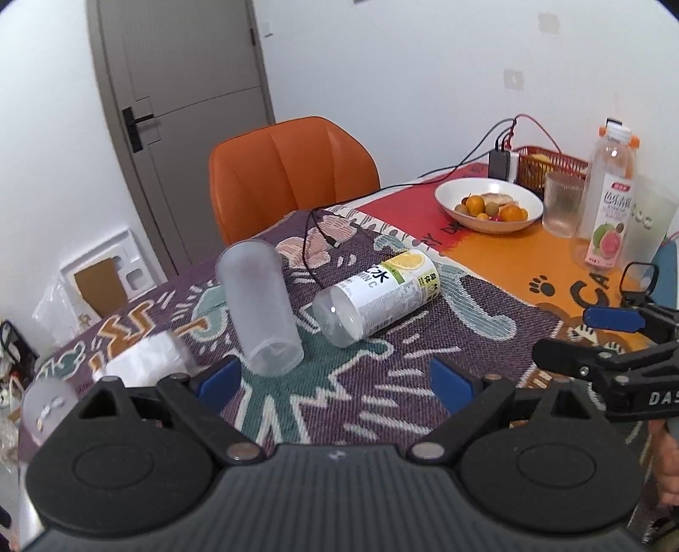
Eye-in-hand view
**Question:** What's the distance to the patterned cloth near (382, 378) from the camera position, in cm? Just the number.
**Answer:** 28.5

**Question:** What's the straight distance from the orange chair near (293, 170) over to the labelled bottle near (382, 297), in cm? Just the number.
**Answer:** 61.3

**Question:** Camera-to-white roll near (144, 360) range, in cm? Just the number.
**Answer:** 25.4

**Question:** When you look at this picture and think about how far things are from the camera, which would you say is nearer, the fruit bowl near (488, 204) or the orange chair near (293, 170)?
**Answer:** fruit bowl

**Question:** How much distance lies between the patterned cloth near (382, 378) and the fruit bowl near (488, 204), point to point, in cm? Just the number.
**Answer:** 38.3

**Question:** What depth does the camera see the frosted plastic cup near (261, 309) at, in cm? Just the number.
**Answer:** 30.1

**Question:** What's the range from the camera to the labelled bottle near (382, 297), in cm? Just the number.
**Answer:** 29.7

